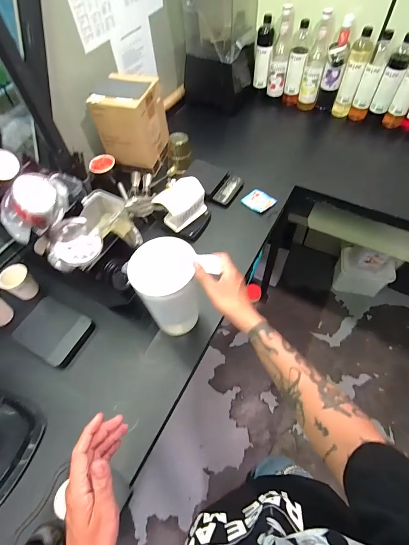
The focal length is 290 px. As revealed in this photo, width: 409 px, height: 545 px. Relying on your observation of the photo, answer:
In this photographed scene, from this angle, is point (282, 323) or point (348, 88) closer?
point (348, 88)

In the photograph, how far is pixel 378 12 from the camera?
916 mm

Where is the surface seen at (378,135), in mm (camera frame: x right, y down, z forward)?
(684, -538, 1137)

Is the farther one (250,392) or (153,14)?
(250,392)

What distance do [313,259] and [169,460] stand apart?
1.445 meters

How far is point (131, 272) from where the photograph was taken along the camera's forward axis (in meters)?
0.534

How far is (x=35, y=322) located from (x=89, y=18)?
2.889ft

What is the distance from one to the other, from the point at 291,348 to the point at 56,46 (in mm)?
953

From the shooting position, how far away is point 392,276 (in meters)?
1.569

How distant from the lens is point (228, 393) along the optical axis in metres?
1.488

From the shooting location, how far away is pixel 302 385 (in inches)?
16.37

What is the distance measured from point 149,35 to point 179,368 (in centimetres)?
116.5

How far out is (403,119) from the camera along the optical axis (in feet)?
3.503

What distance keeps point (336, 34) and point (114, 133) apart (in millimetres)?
838

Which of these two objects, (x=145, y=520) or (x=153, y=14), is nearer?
(x=153, y=14)

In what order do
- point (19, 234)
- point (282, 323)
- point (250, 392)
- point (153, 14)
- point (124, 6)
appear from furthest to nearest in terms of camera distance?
point (282, 323) > point (250, 392) > point (153, 14) > point (124, 6) > point (19, 234)

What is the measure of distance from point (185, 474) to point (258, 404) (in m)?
0.456

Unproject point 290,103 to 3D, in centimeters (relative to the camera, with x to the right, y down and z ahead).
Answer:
(37.4, -73.9, 126.5)

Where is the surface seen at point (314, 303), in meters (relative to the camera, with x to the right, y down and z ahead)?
(0.773, 0.215, 2.037)

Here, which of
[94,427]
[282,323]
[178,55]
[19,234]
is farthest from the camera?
[282,323]

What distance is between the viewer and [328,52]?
3.402 feet

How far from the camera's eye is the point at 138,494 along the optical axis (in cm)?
126.1

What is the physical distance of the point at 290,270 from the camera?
208.6 cm
